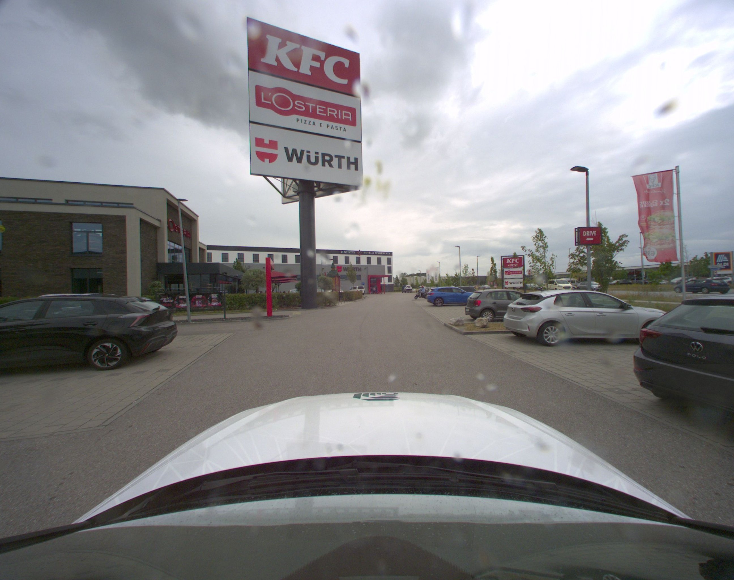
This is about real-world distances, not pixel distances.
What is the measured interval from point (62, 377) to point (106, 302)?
1.52 meters

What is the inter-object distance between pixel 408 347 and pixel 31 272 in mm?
23705

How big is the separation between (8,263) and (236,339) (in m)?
19.1

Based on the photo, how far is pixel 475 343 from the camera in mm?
7359

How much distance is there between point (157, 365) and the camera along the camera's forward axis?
578cm

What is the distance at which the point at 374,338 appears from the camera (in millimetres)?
8507

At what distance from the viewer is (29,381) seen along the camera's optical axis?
495 cm

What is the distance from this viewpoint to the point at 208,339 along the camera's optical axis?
350 inches

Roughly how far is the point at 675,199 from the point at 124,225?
30.0 metres

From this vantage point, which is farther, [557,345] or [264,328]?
[264,328]

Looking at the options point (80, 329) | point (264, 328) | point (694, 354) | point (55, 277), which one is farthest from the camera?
point (55, 277)

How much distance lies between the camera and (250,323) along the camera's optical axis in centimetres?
1306

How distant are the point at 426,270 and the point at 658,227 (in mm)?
67302

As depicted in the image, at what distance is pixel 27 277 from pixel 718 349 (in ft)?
91.6

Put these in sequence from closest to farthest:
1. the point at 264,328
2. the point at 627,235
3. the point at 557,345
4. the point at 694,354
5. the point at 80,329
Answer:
the point at 694,354
the point at 80,329
the point at 557,345
the point at 264,328
the point at 627,235

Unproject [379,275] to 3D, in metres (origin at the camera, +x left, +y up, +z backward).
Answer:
(-1.72, 3.06, -64.52)

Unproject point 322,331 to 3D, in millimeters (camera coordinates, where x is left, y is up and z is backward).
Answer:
(1824, -1566, -10045)

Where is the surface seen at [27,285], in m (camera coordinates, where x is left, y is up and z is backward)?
(20.79, 0.21, -16.56)

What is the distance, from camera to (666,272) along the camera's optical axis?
41.6m

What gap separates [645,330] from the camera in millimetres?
3420

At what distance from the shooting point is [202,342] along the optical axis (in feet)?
27.6

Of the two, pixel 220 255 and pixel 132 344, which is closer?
pixel 132 344

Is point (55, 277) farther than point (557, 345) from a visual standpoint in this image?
Yes
